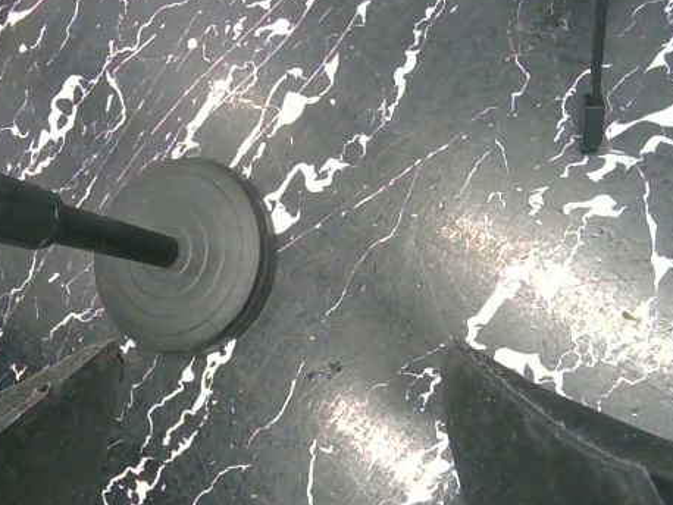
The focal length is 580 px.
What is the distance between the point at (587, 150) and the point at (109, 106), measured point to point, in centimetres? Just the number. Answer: 27.0
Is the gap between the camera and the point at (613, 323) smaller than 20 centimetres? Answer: no
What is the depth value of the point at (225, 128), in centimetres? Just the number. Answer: 32.4
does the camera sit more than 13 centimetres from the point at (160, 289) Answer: yes
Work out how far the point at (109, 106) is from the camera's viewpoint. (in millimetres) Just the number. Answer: 351
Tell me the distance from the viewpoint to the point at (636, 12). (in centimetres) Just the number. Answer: 27.1
